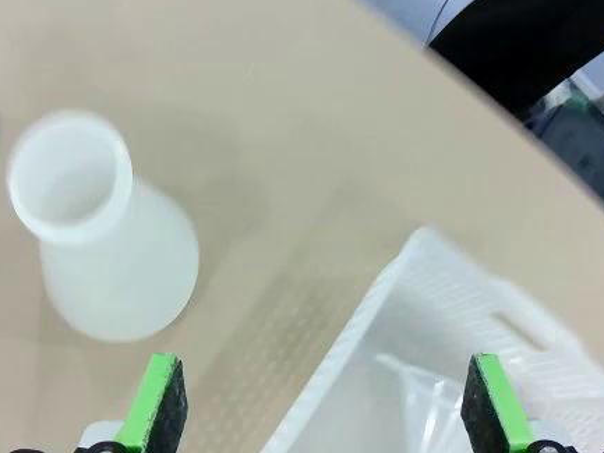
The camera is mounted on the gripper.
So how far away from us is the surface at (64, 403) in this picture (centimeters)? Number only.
29.8

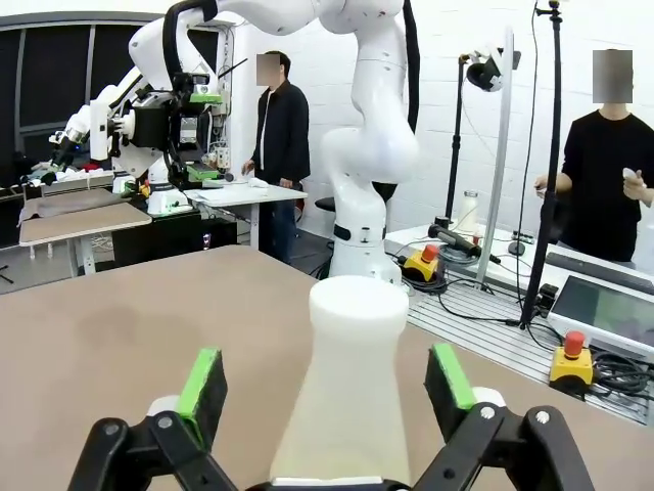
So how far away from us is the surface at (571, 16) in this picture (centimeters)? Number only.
170.4

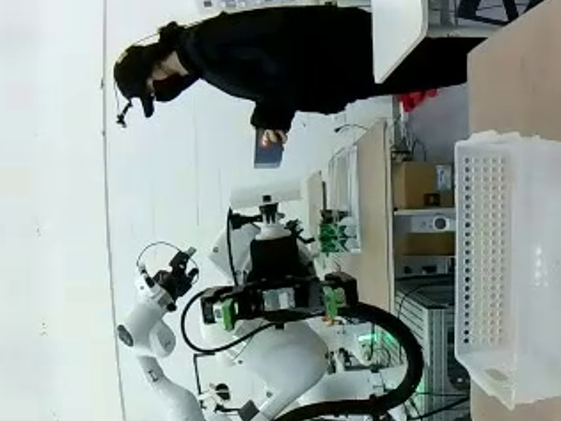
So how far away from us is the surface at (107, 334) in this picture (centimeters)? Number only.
424.8

